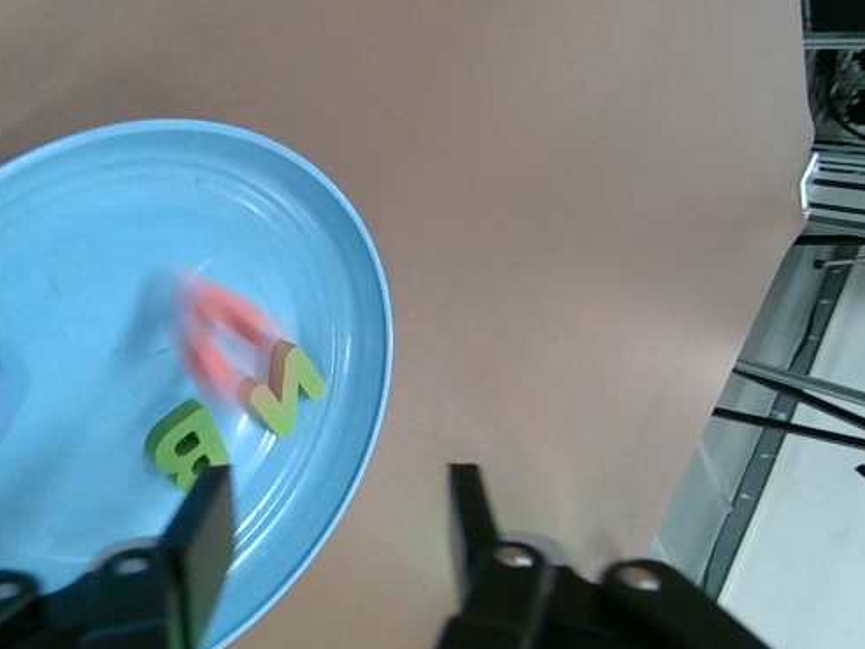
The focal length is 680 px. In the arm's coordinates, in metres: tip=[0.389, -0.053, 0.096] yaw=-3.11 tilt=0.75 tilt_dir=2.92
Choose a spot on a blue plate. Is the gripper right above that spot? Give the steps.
Blue plate: at (30, 337)
Where the gripper would land: (152, 362)
Error right in the picture: about -0.037 m
Error up in the picture: about 0.022 m
Picture right, in the arm's axes = (cos(yaw), sin(yaw)) = (cos(-3.11), sin(-3.11)) = (-1.000, -0.032)
Picture up, in the arm's axes = (-sin(yaw), cos(yaw)) = (0.032, -1.000)
Move = error right * picture right + error up * picture up = -0.037 * (-1.000, -0.032) + 0.022 * (0.032, -1.000) = (0.038, -0.021) m
New position = tip + move = (0.389, -0.053) + (0.038, -0.021) = (0.427, -0.074) m
Distance to move = sqrt(0.038^2 + (-0.021)^2) = 0.043 m
Lined up (within 0.02 m)? 0.043 >= 0.02, so no
